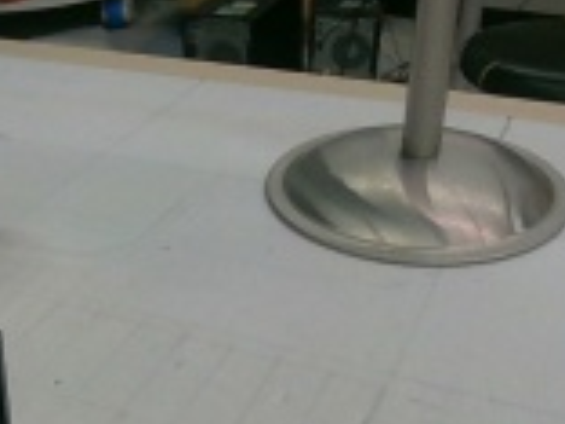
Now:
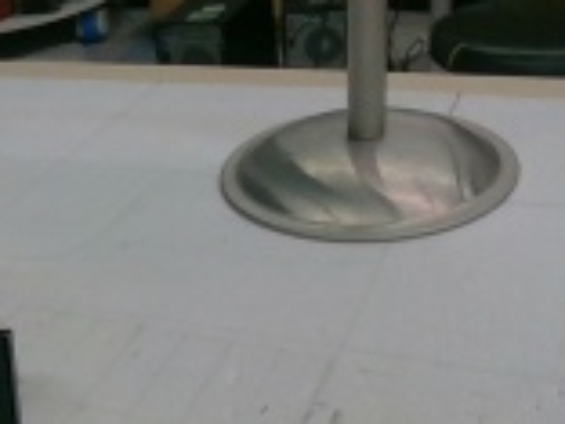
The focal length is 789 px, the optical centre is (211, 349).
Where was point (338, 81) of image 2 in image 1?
[387, 94]
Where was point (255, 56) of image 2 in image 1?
[282, 56]
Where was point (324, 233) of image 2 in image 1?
[372, 253]
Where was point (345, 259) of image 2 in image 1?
[395, 281]
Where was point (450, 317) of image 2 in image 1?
[504, 352]
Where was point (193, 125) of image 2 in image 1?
[237, 127]
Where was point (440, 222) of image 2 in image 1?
[490, 252]
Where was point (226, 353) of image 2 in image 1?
[272, 371]
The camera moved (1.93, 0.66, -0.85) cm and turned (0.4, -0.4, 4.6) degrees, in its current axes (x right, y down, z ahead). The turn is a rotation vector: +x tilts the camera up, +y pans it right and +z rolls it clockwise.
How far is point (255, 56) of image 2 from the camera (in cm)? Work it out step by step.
Same point in image 1: (282, 56)
Lens distortion: small
Corrected for the turn = (282, 56) rotated by (-0.4, 0.4, -4.6) degrees = (264, 57)
Disparity in x = 264 - 255 = 9 px, too small to triangulate
Depth by eye: about 182.1 cm
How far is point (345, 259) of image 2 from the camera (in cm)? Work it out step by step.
Same point in image 1: (395, 281)
Lens distortion: small
Corrected for the turn = (395, 281) rotated by (-0.4, 0.4, -4.6) degrees = (395, 272)
Disparity in x = 395 - 345 = 50 px
Pixels from centre = 395 - 211 = 184 px
Depth = (focal length * move right - pixels from centre * move ahead) / disparity = (789 * 1.93 - 184 * (-0.85)) / 50 = (1522.77 - (-156.4)) / 50 = 1679.17 / 50 = 33.6 cm
